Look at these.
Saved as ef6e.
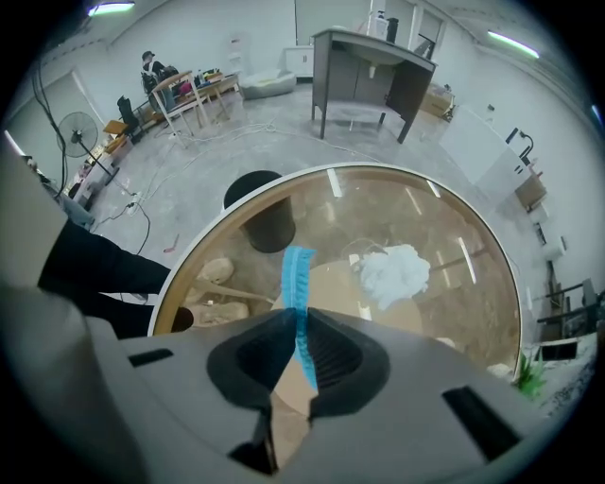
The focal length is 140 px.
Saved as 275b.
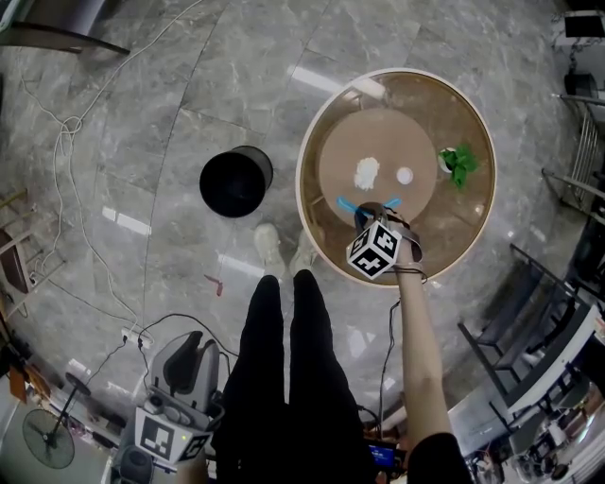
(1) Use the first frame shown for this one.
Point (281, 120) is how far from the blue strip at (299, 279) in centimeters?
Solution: About 152.2 cm
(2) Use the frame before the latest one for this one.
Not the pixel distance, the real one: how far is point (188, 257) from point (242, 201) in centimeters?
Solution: About 8.8 cm
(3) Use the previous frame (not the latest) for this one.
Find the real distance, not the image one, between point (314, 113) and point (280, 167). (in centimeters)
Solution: About 78.2 cm
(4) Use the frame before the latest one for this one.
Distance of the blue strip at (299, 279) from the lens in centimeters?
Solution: About 11.3 cm
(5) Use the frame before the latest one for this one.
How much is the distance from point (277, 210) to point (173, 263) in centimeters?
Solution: About 62.8 cm
